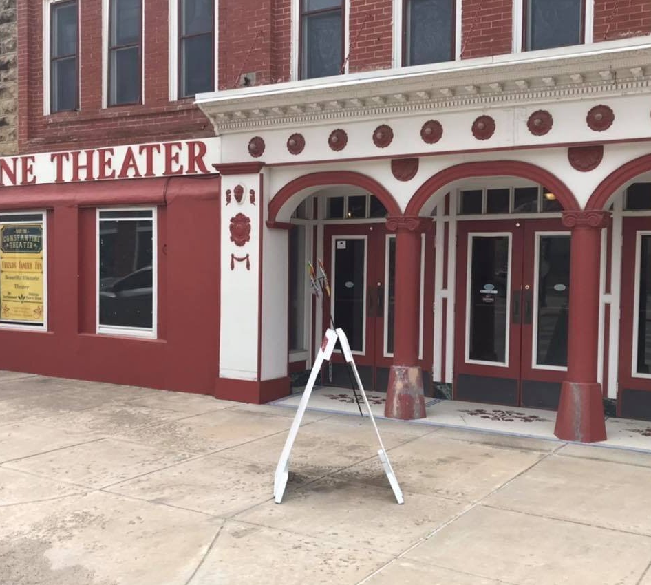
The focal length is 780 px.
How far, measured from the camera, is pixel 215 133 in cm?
1068

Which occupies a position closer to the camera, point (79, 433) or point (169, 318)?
point (79, 433)

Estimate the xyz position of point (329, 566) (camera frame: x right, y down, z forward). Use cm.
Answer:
(2, 173, 492)

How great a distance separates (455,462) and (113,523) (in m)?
3.33

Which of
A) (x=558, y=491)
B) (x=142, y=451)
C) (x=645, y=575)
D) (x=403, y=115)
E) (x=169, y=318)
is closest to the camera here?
(x=645, y=575)

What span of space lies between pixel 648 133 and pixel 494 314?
317 centimetres

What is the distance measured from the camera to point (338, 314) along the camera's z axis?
11553 mm

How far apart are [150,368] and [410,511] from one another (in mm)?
6246

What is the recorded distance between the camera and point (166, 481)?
6741 mm

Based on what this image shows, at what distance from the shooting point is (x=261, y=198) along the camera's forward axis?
1026 cm

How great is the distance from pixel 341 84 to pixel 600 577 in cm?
625

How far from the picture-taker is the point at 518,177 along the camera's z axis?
9089 millimetres

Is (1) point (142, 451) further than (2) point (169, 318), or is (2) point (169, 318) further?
(2) point (169, 318)

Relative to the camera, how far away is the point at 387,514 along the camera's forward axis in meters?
5.93

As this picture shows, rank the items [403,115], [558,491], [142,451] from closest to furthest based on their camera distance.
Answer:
[558,491] → [142,451] → [403,115]

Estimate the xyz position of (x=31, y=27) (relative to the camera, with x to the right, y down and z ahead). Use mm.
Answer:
(-4779, -4309, 12608)

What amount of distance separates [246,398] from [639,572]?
20.6 feet

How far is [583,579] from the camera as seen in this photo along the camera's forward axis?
4782mm

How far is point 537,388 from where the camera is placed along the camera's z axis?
9.99 m

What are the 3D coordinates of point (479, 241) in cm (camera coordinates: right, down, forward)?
(202, -67, 1035)

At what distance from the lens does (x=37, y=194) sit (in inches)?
488

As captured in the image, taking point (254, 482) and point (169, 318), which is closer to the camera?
point (254, 482)

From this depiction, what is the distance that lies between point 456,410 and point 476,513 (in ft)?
12.9
